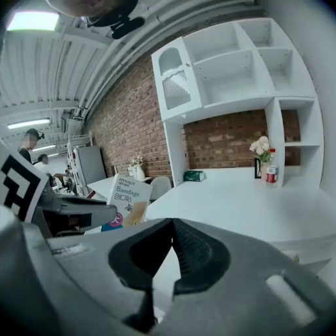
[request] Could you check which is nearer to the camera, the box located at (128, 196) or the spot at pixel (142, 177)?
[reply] the box located at (128, 196)
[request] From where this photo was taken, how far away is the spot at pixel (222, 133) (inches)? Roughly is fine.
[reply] 30 inches
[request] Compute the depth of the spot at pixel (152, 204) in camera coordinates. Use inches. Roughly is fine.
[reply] 22 inches
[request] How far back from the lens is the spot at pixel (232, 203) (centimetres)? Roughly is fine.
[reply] 41 centimetres
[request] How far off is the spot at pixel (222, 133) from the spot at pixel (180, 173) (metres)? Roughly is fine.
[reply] 0.51 metres
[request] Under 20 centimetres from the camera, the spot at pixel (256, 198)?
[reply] no
